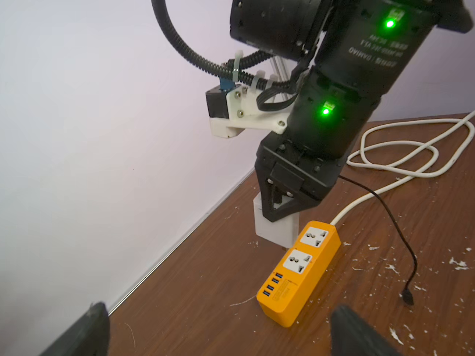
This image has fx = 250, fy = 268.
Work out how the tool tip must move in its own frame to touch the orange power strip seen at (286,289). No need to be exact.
9 cm to the right, 20 cm down, 17 cm forward
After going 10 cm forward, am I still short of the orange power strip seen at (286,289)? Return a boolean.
true
